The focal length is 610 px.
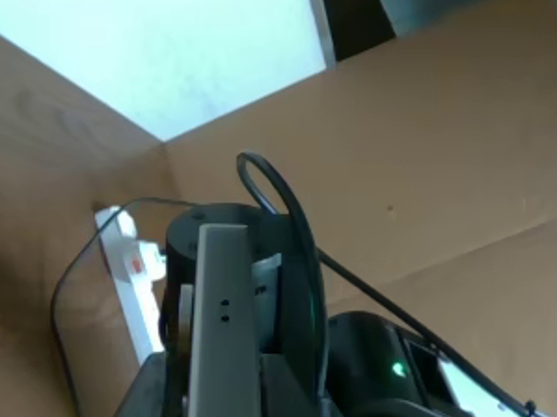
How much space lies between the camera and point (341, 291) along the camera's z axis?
1072 mm

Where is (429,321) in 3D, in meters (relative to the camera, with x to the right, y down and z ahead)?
(0.246, 0.184, 1.032)

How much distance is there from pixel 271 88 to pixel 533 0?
48.4 centimetres

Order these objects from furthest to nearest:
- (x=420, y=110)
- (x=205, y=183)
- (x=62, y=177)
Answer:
1. (x=205, y=183)
2. (x=420, y=110)
3. (x=62, y=177)

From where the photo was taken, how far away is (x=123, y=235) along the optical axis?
2.411 ft

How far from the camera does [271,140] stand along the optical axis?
1.135 m

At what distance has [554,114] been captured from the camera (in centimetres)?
103.2

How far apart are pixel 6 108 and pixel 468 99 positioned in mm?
764

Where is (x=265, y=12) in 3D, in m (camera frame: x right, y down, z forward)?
(-0.020, -0.286, 0.868)

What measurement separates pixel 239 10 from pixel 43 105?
0.300 m

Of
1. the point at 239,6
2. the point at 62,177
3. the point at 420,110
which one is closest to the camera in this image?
the point at 62,177

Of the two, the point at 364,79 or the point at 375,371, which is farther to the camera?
the point at 364,79

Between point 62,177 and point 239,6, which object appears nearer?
point 62,177

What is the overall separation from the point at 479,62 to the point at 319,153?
1.047 feet

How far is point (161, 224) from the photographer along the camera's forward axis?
101.5 cm

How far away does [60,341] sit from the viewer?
567 mm

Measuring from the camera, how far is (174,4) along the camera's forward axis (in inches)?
29.80

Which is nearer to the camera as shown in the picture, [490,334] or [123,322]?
[123,322]

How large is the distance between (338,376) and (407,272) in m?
0.756

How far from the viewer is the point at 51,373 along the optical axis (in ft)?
1.746

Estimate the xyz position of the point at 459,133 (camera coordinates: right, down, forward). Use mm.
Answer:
(308, -131, 1061)

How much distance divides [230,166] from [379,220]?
0.969 ft

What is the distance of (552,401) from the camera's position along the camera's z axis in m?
0.982
